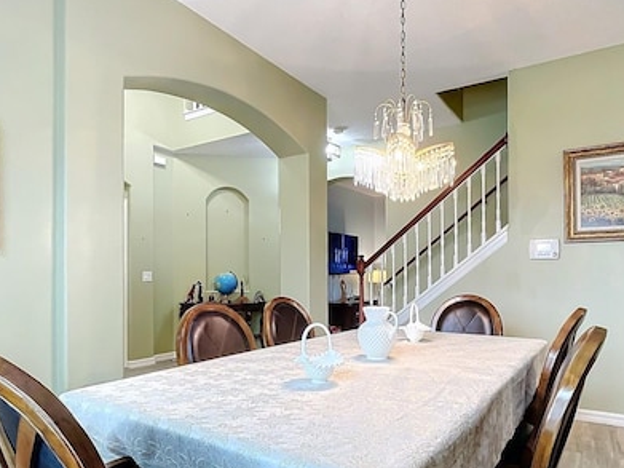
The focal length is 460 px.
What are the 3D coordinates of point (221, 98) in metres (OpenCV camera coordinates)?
(-0.66, -0.97, 3.47)

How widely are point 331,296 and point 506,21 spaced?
544cm

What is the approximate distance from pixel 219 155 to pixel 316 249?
299 cm

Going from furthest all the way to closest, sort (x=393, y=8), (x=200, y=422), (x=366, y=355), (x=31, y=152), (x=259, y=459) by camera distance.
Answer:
(x=393, y=8), (x=31, y=152), (x=366, y=355), (x=200, y=422), (x=259, y=459)

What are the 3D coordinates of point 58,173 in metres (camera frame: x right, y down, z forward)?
(-1.27, -0.29, 2.38)

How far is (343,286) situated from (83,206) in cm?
589

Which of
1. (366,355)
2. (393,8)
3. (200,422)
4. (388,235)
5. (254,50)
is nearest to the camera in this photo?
(200,422)

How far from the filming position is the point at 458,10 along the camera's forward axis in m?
3.05

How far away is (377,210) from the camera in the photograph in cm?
1058

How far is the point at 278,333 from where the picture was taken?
2.66 m

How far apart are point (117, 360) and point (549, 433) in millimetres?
2229

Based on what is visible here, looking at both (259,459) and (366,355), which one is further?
(366,355)

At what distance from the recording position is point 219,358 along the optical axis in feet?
6.60

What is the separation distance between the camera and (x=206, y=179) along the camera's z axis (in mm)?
6580

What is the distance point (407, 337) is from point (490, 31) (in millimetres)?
2277

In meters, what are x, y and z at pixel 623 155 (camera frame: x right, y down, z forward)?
(2.28, -0.56, 3.36)

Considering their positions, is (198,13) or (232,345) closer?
(232,345)

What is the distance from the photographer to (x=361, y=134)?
234 inches

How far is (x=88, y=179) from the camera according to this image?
2.47 m

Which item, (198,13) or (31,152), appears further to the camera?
(198,13)

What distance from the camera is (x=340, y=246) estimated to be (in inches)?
347

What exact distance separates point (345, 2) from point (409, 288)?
291 cm

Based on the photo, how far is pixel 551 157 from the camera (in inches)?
144
